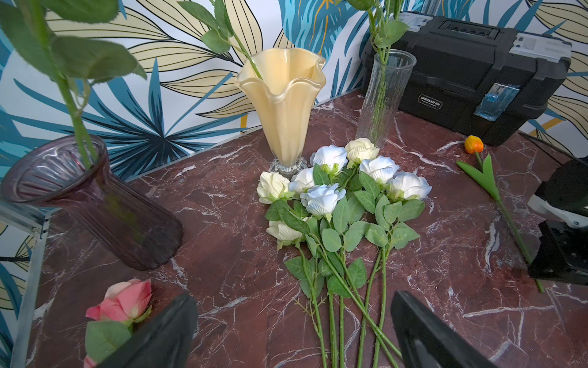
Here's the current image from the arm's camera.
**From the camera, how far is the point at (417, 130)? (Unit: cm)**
57.9 centimetres

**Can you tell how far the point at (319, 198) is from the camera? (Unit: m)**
0.349 metres

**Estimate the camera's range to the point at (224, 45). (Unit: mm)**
348 millimetres

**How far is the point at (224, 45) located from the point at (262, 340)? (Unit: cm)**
44.6 centimetres

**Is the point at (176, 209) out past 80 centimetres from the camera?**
no

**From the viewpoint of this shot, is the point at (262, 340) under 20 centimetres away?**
no

